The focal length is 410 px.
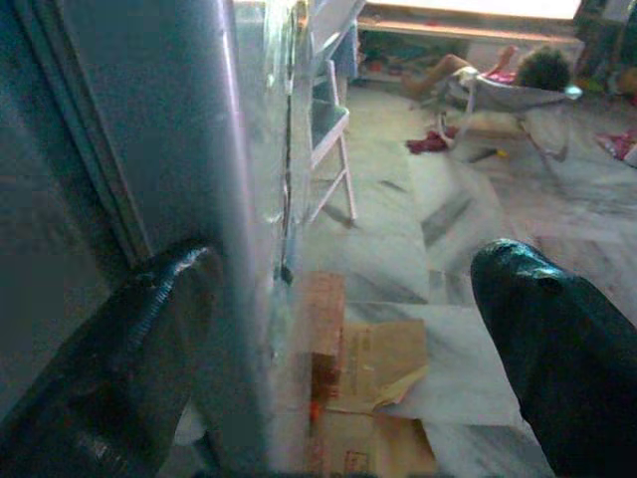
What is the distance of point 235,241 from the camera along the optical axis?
0.099 m

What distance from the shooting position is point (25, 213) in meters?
0.089

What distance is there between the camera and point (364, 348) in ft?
3.132

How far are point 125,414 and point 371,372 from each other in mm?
904

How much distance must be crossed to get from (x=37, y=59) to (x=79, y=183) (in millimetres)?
25

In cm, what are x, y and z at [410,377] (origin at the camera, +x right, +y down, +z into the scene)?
(19.8, 30.5, 89.3)

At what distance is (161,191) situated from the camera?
0.292ft

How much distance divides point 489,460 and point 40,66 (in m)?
0.962

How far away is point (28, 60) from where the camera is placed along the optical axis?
7.1 cm

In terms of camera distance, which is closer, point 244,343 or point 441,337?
point 244,343

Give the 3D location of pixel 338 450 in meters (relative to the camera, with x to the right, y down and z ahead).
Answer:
(0.036, 0.414, 0.793)

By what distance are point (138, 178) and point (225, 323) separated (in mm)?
49

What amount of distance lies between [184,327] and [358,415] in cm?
84.5

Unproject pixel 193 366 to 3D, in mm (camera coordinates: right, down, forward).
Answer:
(-27, 27, 85)

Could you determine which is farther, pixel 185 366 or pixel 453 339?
pixel 453 339

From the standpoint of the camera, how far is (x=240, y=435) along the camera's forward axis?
0.176 meters

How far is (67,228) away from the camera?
92mm

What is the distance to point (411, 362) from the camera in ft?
3.011

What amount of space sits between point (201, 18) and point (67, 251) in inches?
2.50

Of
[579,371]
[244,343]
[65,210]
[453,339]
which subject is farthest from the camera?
[453,339]

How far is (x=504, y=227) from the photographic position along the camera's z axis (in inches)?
52.75

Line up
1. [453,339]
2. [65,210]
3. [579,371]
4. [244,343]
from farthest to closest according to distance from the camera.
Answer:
[453,339] > [244,343] > [65,210] > [579,371]

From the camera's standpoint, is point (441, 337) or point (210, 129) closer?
point (210, 129)
